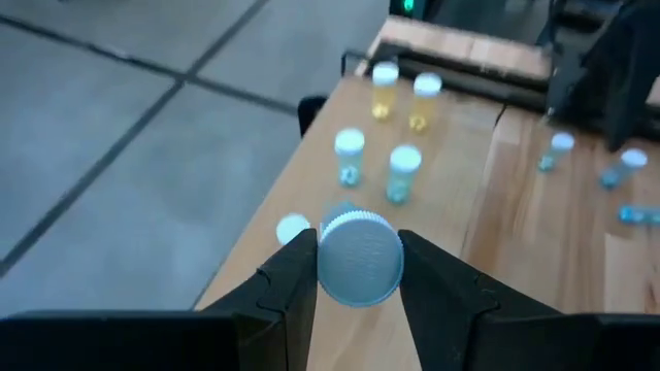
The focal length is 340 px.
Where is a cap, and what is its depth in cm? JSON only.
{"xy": [361, 246], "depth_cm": 9.4}
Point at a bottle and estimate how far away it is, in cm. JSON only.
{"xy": [427, 87], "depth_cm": 33.3}
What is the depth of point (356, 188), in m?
0.345
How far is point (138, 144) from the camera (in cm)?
165.5
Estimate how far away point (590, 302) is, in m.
0.411
